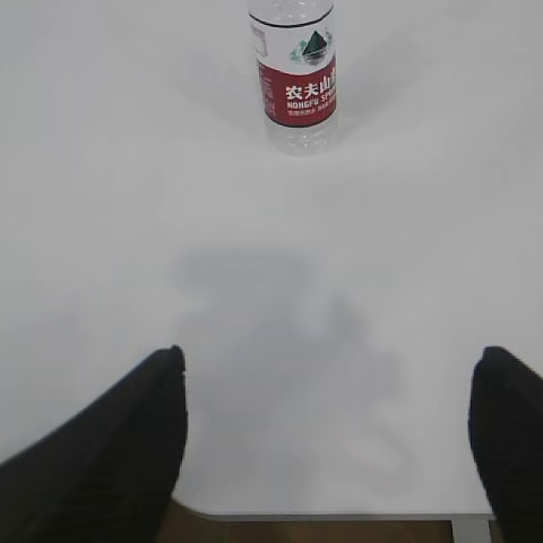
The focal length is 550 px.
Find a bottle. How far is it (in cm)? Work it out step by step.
Location: (293, 31)
Opposite edges: (259, 78), (335, 75)
Size in the image = √((335 - 259)² + (78 - 75)²) = 76 px
Physical size ≈ 6.2 cm
Depth = focal length × physical size / size in the image = 550 × 6.2 / 76 = 44.9 cm
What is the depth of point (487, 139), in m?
0.509
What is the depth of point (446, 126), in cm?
52.4
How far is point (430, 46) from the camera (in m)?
0.600
